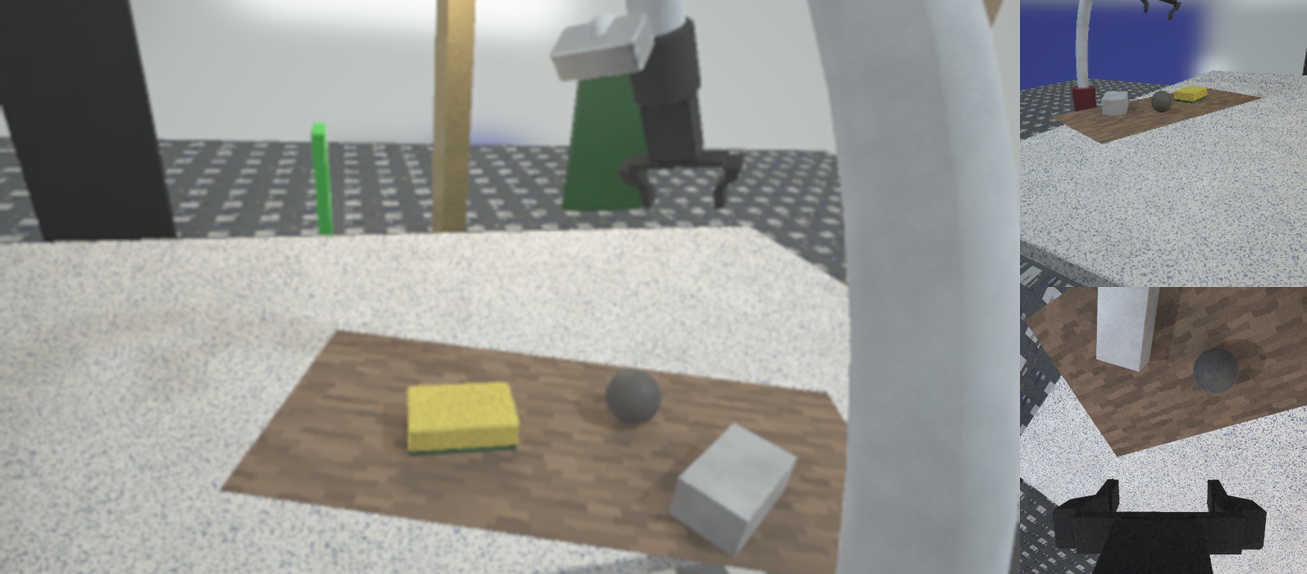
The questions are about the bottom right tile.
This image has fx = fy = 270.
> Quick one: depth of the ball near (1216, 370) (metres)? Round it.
It's roughly 0.34 m from the lens.
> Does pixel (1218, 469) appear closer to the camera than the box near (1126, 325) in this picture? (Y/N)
N
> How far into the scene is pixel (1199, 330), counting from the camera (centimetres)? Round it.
About 38 cm from the camera.
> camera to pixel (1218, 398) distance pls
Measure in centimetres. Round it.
Pixel (1218, 398) sits about 42 cm away.
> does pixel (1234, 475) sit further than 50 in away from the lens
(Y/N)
N
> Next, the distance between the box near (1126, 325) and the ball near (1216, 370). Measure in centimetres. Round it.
It's about 13 cm.
